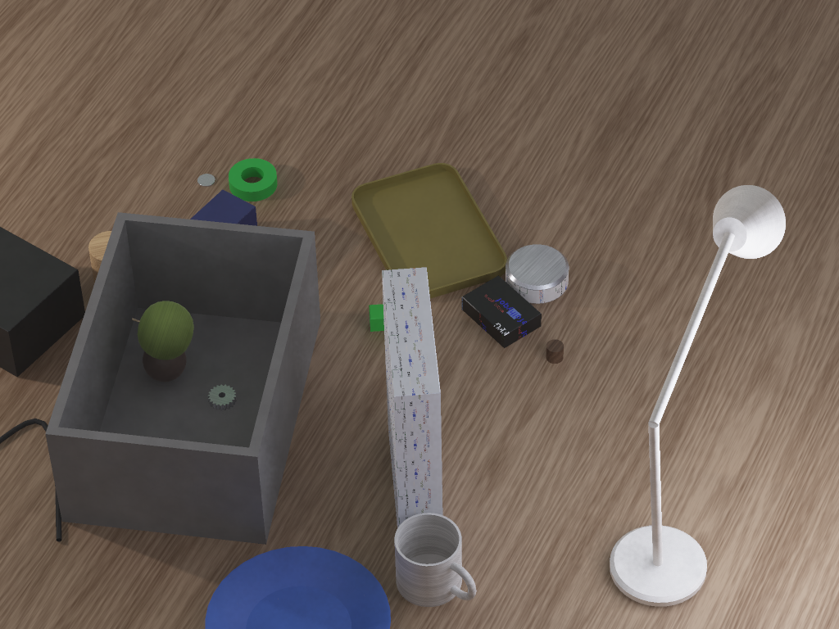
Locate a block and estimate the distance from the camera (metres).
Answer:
(376, 317), 3.443 metres

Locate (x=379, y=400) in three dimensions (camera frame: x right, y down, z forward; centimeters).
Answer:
(-5.2, 11.2, 337.9)

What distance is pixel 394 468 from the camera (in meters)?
3.179

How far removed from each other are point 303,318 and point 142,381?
24.0cm

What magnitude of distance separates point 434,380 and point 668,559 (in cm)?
40.0

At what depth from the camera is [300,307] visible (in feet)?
10.826

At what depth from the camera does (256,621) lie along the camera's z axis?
10.298 ft

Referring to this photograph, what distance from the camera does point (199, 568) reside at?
10.496 feet

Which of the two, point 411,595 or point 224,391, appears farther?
point 224,391

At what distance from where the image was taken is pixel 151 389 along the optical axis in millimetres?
3395

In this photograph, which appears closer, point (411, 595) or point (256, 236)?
point (411, 595)

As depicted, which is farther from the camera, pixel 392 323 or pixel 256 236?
pixel 256 236

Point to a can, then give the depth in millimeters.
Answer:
[537, 273], 3481 millimeters

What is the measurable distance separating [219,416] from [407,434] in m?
0.403

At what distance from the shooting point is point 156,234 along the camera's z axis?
338.3 centimetres

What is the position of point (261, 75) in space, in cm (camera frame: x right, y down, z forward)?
(-23.1, -35.0, 381.0)

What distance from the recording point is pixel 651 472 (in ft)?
9.781

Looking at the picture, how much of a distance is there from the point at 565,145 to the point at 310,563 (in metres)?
0.824

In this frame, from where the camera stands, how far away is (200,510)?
125.70 inches
